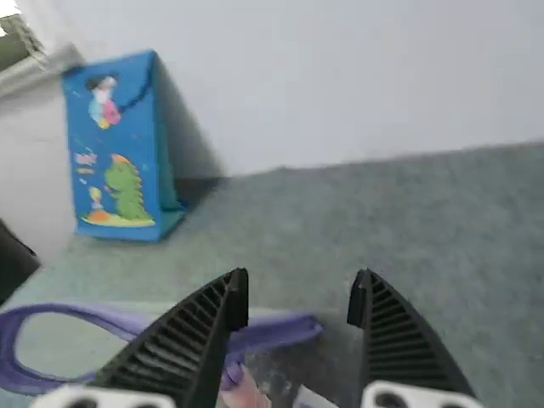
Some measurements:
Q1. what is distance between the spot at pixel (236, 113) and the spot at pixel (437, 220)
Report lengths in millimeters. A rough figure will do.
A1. Roughly 294 mm.

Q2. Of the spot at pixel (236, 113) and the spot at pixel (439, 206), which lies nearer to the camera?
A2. Closer: the spot at pixel (439, 206)

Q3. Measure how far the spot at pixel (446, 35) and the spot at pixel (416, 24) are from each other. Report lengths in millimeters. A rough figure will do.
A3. approx 31 mm

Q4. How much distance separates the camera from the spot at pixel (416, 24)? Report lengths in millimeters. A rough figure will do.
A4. It's about 368 mm away.

